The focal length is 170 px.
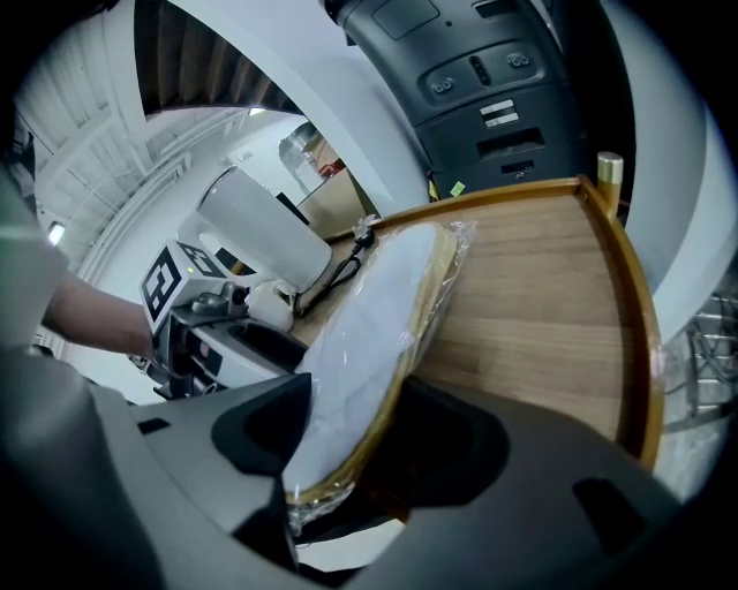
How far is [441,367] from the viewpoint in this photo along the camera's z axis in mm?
111

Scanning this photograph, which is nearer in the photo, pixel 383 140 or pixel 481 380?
pixel 481 380

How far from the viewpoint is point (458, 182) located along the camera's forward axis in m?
0.509

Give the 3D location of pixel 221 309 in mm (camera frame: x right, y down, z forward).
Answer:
(-141, 15, 150)

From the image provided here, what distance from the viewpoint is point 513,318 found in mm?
94

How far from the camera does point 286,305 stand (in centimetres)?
29.4

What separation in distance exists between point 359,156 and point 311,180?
859 millimetres

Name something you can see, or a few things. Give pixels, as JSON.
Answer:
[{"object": "slippers", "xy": [370, 345]}]

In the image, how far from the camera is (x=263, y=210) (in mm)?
268

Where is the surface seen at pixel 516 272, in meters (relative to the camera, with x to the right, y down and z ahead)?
(0.120, -0.017, 0.108)

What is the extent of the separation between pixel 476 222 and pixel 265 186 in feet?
11.710

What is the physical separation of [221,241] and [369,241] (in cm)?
26.0

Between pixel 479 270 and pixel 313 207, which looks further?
pixel 313 207

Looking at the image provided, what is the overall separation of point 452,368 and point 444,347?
0.65 inches

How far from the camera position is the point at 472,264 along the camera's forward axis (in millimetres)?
140

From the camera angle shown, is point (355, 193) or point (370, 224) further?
point (355, 193)

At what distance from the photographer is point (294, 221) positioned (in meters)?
0.316

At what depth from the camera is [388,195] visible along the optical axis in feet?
1.949
